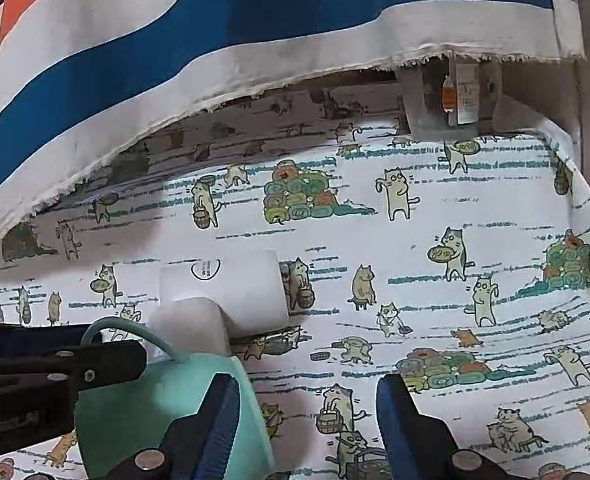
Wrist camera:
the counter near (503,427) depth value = 207 mm
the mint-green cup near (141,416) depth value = 156 mm
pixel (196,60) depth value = 310 mm
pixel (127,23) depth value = 325 mm
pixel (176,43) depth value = 318 mm
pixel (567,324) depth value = 299 mm
